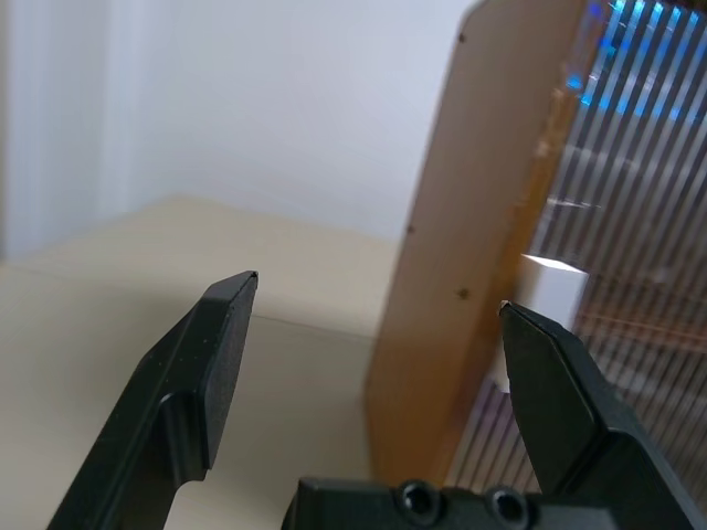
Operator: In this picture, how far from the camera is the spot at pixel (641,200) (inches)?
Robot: 6.1 in
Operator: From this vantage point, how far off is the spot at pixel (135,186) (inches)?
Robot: 27.8 in
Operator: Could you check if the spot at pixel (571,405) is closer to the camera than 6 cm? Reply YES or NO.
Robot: NO
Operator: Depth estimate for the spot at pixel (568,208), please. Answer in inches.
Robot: 5.9 in
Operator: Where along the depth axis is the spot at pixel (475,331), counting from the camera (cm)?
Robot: 15.1 cm
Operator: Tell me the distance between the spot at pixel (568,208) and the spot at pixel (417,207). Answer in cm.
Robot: 11.7 cm
